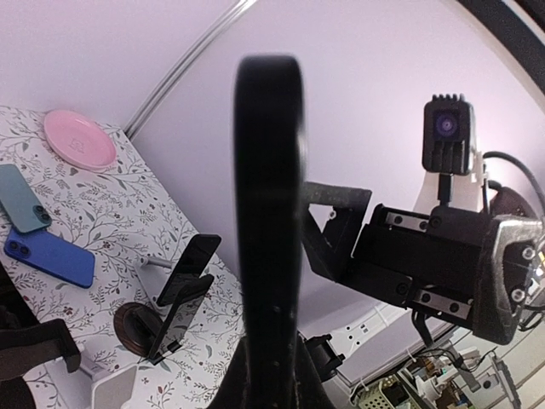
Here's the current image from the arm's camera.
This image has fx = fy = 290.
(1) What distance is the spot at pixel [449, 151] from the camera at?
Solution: Approx. 163 mm.
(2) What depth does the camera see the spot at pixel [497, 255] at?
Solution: Approx. 74 mm.
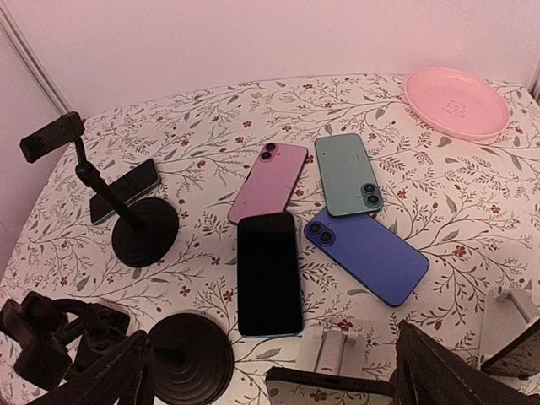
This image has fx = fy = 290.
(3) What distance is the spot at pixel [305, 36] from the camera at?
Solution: Approx. 474 mm.
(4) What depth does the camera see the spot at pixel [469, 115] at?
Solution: Approx. 397 mm.
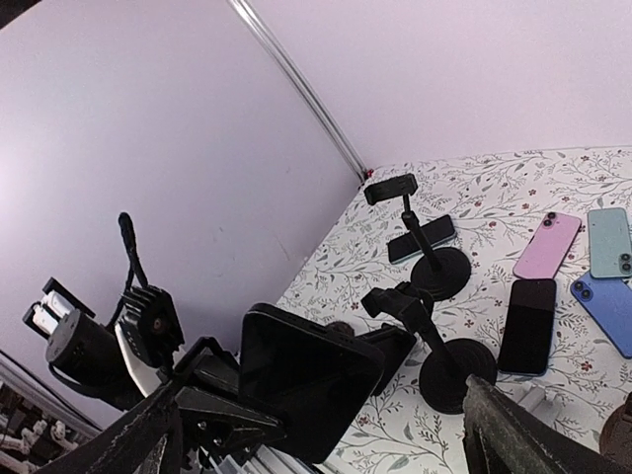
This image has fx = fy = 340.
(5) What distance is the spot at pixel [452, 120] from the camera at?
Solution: Approx. 714 mm.
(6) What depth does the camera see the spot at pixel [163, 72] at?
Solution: Approx. 664 mm.
